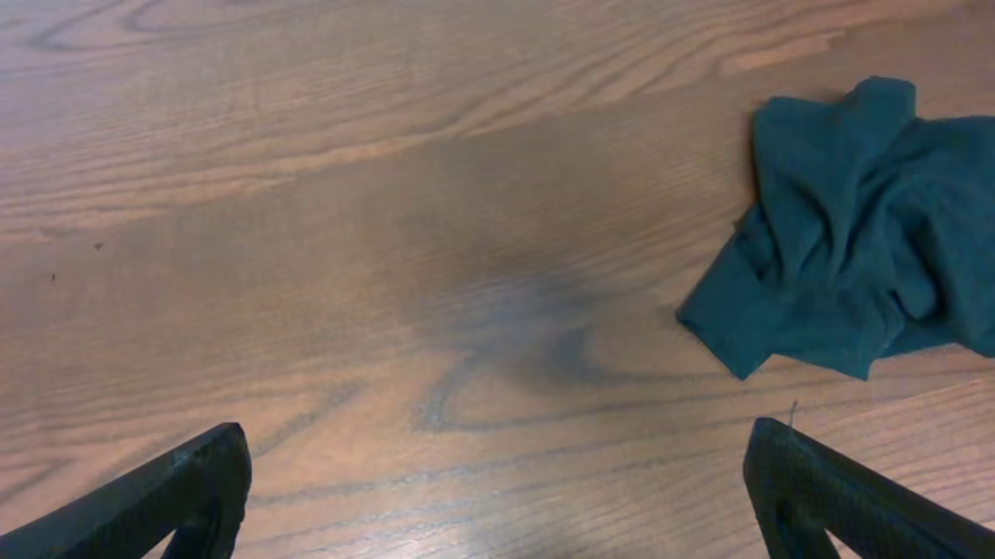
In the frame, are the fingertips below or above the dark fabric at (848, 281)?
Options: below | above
below
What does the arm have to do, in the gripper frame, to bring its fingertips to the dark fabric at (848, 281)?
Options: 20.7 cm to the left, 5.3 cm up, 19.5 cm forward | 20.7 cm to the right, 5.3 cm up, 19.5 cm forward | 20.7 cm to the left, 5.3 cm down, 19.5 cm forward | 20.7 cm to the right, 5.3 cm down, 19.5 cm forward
20.7 cm to the right, 5.3 cm down, 19.5 cm forward
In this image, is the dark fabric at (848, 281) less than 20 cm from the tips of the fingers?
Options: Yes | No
No
